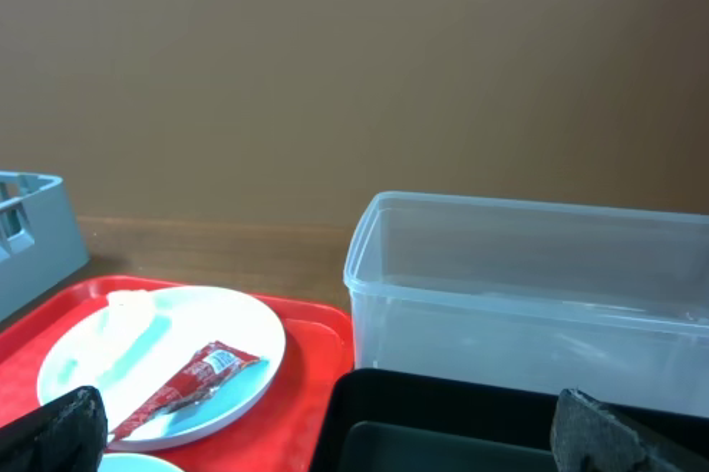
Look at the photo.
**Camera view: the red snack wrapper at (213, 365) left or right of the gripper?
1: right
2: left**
2

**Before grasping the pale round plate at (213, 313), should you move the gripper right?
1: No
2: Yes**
1

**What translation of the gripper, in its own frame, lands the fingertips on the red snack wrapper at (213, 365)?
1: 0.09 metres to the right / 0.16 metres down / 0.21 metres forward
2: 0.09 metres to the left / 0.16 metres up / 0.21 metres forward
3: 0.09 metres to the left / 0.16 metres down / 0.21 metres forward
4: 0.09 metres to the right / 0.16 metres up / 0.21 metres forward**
3

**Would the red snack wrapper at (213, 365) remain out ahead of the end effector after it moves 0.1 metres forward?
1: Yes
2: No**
1

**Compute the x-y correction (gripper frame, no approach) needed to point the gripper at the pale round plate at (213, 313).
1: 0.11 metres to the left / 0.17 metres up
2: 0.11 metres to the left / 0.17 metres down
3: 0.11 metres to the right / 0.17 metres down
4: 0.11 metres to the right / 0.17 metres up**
2

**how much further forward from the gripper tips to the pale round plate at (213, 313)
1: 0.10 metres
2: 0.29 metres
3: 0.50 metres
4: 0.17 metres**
2

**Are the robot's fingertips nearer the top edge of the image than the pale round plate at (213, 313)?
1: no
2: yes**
1

